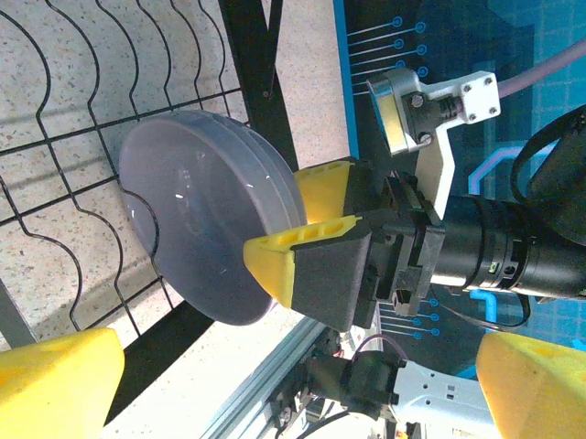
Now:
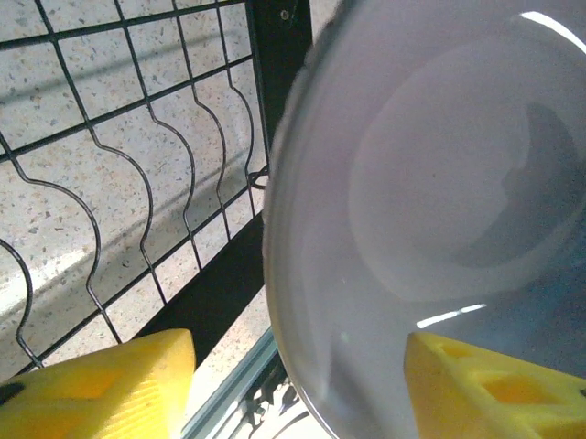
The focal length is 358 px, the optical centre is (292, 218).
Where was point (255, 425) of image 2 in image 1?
[281, 427]
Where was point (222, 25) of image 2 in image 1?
[228, 105]
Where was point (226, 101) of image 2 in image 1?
hidden
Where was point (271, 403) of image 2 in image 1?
[293, 410]
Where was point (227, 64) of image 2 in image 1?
hidden
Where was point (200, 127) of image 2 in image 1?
hidden
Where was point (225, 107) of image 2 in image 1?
hidden
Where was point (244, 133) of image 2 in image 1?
hidden
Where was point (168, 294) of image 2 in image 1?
hidden
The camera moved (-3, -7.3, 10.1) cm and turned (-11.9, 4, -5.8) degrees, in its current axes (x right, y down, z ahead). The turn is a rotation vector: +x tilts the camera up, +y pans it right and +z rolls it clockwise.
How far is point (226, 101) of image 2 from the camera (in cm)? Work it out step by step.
Match in image 1: hidden, so can't triangulate
Estimated depth: about 27.8 cm
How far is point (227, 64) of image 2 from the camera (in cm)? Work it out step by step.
Match in image 1: hidden, so can't triangulate
Estimated depth: about 26.2 cm
